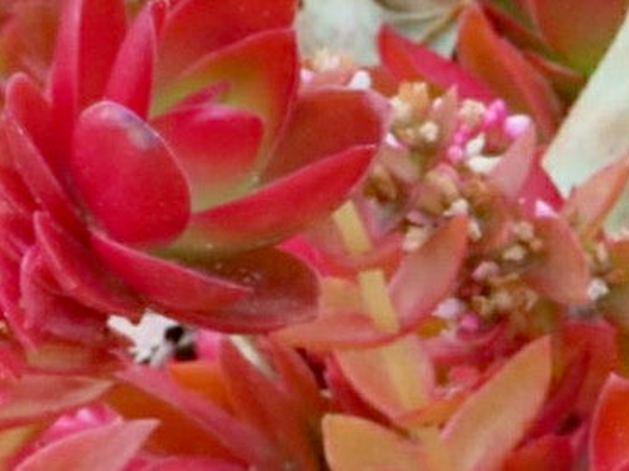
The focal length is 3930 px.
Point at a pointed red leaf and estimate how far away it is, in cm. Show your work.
Location: (128, 177)
Endpoints: (87, 109), (168, 241)
Span in pixels = √((168 − 87)² + (241 − 109)²) = 155 px
Real span ≈ 1.7 cm
Depth = focal length × real span ÷ span in pixels = 3930 × 1.7 ÷ 155 = 43.1 cm
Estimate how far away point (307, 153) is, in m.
0.45
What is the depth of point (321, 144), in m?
0.45
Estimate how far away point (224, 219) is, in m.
0.44
